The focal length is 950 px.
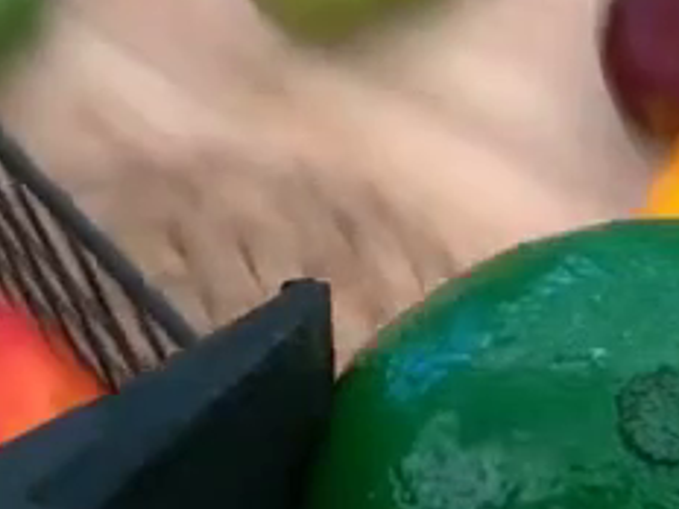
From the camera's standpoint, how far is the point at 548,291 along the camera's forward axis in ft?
0.302

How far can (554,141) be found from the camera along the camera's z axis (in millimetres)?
377

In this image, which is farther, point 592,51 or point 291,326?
point 592,51

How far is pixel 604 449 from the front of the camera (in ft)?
0.262

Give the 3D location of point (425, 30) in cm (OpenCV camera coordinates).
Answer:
(3.9, -10.1, 42.8)

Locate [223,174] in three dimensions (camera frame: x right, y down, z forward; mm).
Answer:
(-44, -32, 396)

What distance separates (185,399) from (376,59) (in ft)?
1.177

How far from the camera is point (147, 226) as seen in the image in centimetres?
38.7

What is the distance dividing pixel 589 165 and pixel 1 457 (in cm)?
32.0

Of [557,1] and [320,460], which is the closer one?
[320,460]

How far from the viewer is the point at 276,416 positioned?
9.3 centimetres

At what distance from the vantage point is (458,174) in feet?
1.243

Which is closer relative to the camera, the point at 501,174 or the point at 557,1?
the point at 501,174

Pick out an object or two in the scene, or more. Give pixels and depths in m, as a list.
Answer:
- round green toy fruit [636,451]: 0.079 m

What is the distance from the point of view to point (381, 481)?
0.291 feet

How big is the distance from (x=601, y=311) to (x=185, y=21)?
40.7 cm

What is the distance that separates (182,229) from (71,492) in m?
0.318

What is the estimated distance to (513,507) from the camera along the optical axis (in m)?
0.081
